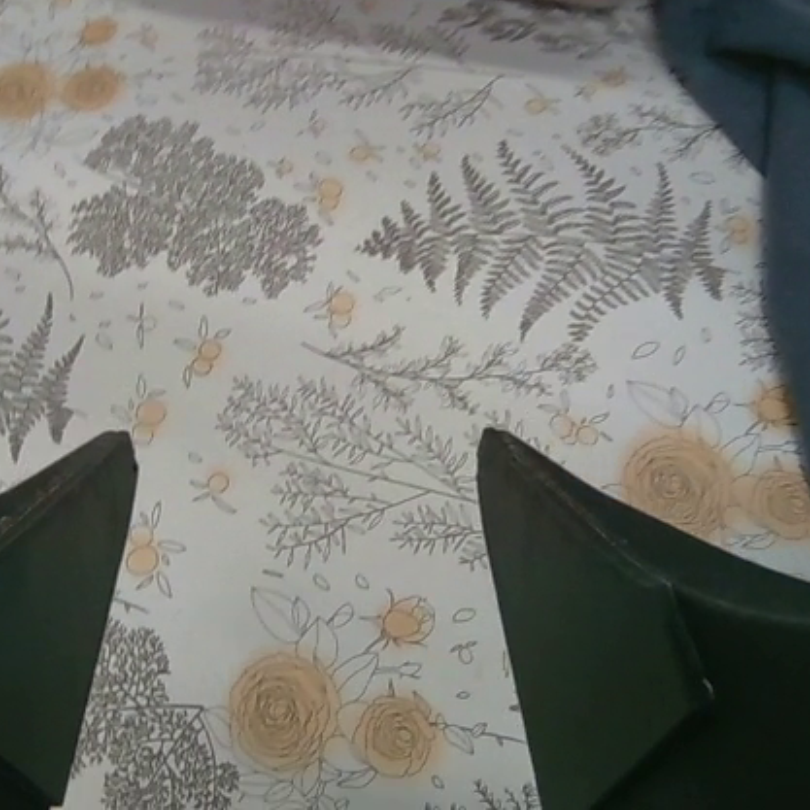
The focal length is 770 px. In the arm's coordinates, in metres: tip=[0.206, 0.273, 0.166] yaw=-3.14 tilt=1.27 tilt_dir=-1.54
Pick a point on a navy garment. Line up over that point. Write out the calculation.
Navy garment: pixel (797, 22)
Where the gripper would land: (349, 559)
Gap right in the picture ≈ 0.205 m
Gap up in the picture ≈ 0.229 m
Picture right, in the arm's axes = (cos(yaw), sin(yaw)) = (cos(-3.14), sin(-3.14)) = (-1.000, -0.002)
Picture up, in the arm's axes = (-sin(yaw), cos(yaw)) = (0.002, -1.000)
Move = gap right × picture right + gap up × picture up = 0.205 × (-1.000, -0.002) + 0.229 × (0.002, -1.000) = (-0.205, -0.229) m
New position = tip + move = (0.206, 0.273) + (-0.205, -0.229) = (0.001, 0.044) m
Distance to move = √((-0.205)² + (-0.229)²) = 0.307 m
Lined up before moving (within 0.02 m)? 0.307 ≥ 0.02, so no
